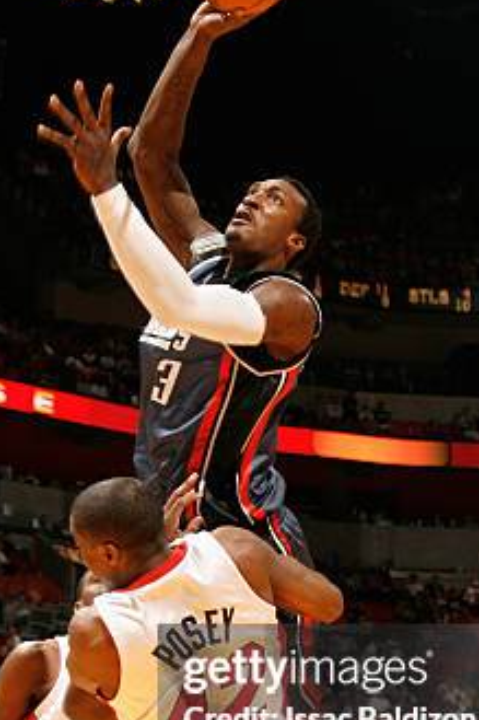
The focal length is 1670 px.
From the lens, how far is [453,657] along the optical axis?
22.9m

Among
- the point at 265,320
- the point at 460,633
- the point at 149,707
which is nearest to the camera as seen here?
the point at 149,707

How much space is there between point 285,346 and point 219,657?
1009 mm

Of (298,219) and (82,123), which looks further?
(298,219)

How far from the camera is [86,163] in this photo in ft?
12.6

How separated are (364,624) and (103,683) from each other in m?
19.3

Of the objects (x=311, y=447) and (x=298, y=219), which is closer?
(x=298, y=219)

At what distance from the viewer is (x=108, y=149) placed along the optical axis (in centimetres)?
385

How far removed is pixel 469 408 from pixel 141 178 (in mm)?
21216

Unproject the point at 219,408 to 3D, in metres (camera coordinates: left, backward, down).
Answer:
(0.05, -4.58, 0.13)

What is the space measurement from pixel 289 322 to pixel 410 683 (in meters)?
18.7

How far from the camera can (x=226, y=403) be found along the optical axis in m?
4.58

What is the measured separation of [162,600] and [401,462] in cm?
2102

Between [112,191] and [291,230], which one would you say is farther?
[291,230]

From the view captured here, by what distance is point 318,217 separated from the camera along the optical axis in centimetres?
479

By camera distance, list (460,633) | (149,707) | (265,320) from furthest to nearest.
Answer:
(460,633) > (265,320) > (149,707)

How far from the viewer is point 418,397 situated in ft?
84.9

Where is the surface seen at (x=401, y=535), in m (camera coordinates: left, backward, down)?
(-2.51, -25.68, 2.71)

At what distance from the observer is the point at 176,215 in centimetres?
502

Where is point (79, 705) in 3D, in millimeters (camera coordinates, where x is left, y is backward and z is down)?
(365, -3771, 788)

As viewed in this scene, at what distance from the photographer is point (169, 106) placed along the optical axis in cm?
491

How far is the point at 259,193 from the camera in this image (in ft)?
15.4

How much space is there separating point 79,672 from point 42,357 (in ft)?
60.1
